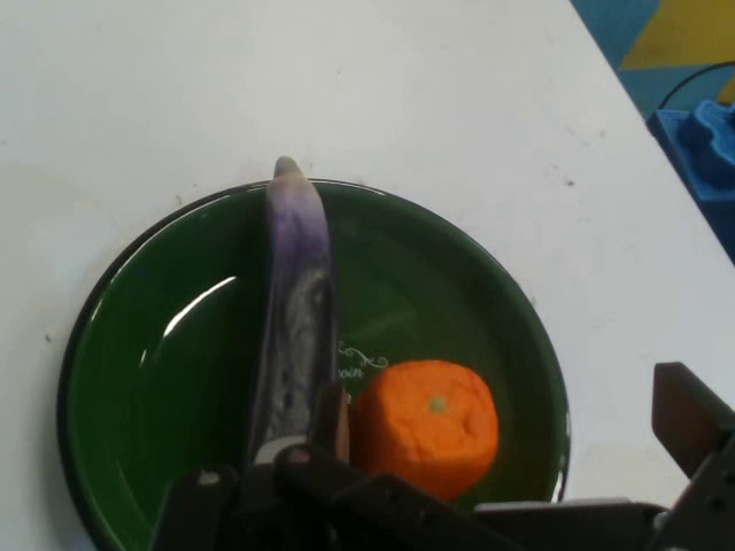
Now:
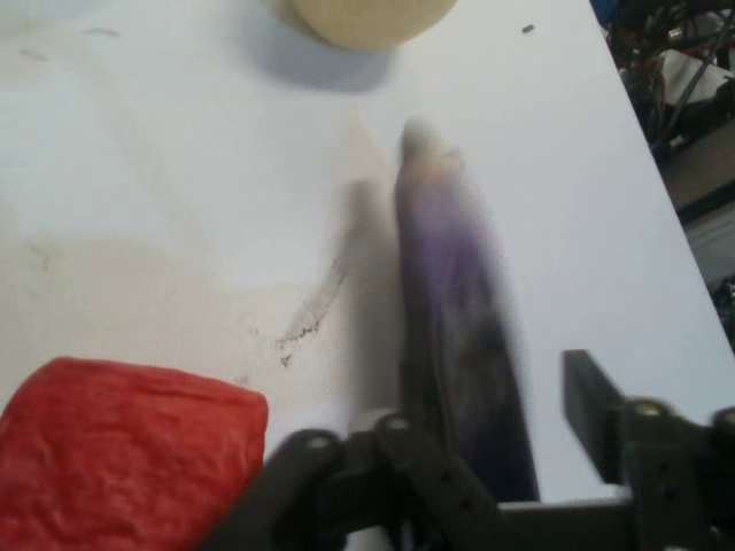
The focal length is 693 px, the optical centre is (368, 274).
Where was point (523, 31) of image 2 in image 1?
out of view
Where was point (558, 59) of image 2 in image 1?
out of view
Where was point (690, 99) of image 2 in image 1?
out of view
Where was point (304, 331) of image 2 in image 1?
out of view
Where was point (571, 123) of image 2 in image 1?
out of view
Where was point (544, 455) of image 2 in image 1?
out of view
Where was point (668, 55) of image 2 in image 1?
out of view
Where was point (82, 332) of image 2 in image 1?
out of view
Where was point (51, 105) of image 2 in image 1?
out of view
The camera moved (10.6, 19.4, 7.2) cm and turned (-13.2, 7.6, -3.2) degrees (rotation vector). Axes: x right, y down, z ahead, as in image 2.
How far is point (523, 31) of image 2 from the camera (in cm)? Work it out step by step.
Same point in image 1: out of view, so can't triangulate
Estimated depth: about 33.7 cm
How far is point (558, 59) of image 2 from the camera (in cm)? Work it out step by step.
Same point in image 1: out of view, so can't triangulate
Estimated depth: about 34.0 cm
